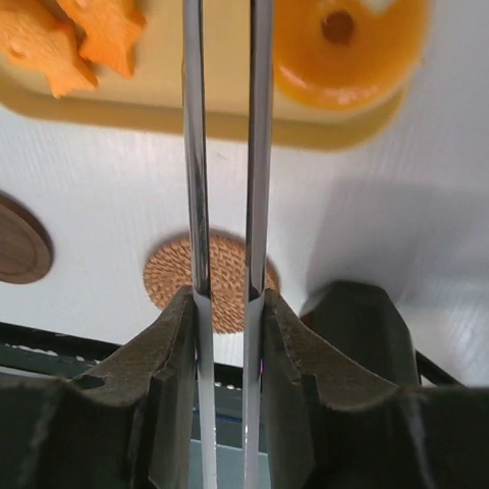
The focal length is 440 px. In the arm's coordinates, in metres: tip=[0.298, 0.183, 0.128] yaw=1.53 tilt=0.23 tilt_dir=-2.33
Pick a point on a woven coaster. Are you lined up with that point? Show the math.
Woven coaster: at (164, 272)
Where the gripper would land: (269, 139)
Gap right in the image ≈ -0.068 m
Gap up in the image ≈ -0.112 m
Image right, in the arm's axes = (cos(yaw), sin(yaw)) = (cos(1.53), sin(1.53)) = (0.041, 0.999)
Image up, in the arm's axes = (-sin(yaw), cos(yaw)) = (-0.999, 0.041)
Move = gap right × image right + gap up × image up = -0.068 × (0.041, 0.999) + (-0.112) × (-0.999, 0.041) = (0.109, -0.073) m
New position = tip + move = (0.298, 0.183) + (0.109, -0.073) = (0.407, 0.110) m
Length of the move = √(0.109² + (-0.073)²) = 0.131 m
Lined up (within 0.02 m)? 0.131 ≥ 0.02, so no
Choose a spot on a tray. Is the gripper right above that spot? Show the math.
Tray: at (134, 104)
Where the gripper would land: (269, 139)
Gap right in the image ≈ -0.074 m
Gap up in the image ≈ 0.010 m
Image right, in the arm's axes = (cos(yaw), sin(yaw)) = (cos(1.53), sin(1.53)) = (0.041, 0.999)
Image up, in the arm's axes = (-sin(yaw), cos(yaw)) = (-0.999, 0.041)
Move = gap right × image right + gap up × image up = -0.074 × (0.041, 0.999) + 0.010 × (-0.999, 0.041) = (-0.013, -0.074) m
New position = tip + move = (0.298, 0.183) + (-0.013, -0.074) = (0.285, 0.109) m
Length of the move = √((-0.013)² + (-0.074)²) = 0.075 m
Lined up (within 0.02 m)? 0.075 ≥ 0.02, so no
